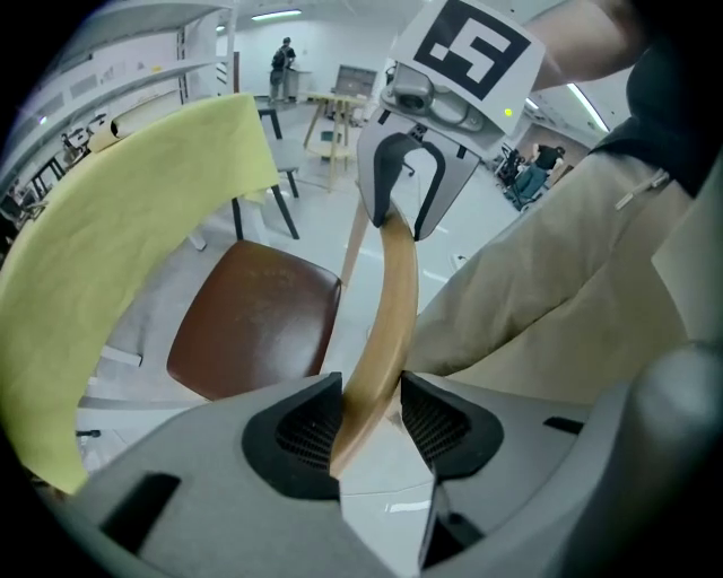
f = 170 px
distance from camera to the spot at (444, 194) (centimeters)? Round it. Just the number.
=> 13
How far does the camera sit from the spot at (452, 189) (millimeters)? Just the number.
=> 122
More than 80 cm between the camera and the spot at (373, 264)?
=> yes
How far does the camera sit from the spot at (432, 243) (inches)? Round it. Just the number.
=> 54
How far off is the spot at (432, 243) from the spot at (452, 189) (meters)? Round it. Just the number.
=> 1.36
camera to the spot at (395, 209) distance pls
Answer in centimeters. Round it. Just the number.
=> 18
